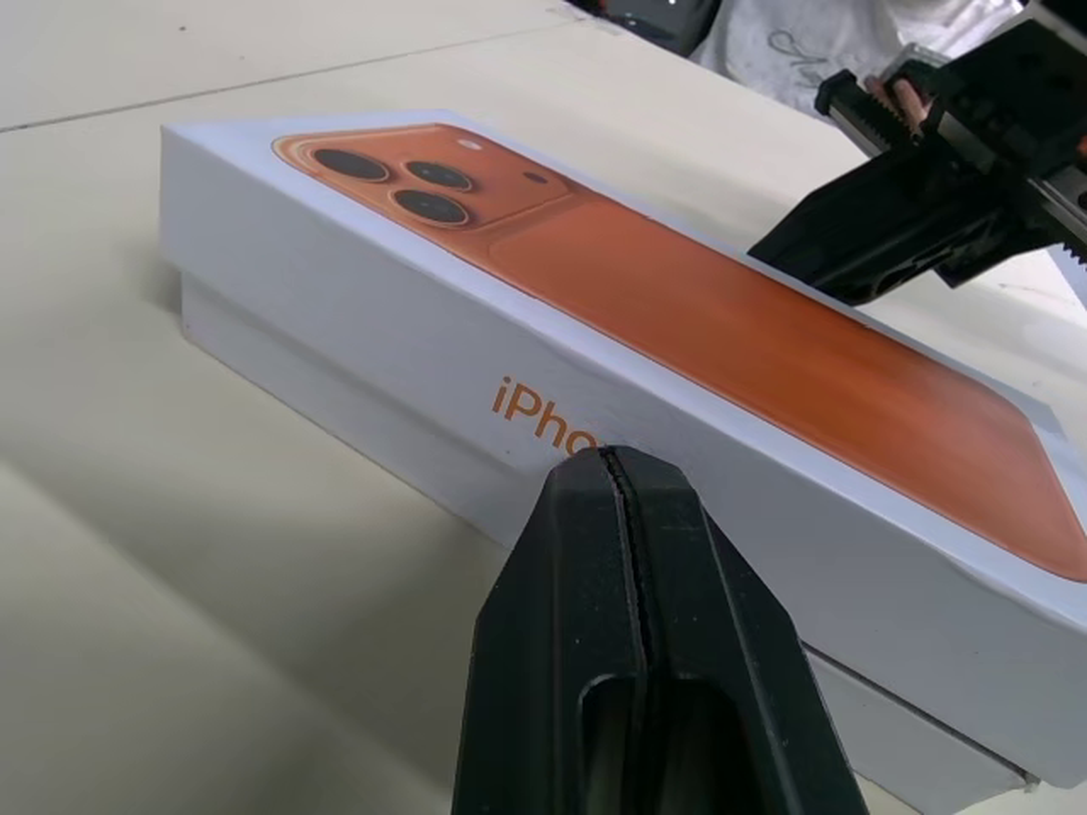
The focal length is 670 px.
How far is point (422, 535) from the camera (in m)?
0.127
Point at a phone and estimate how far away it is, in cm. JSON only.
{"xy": [982, 442], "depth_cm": 12.4}
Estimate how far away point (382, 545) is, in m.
0.124
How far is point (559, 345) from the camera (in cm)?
9.6
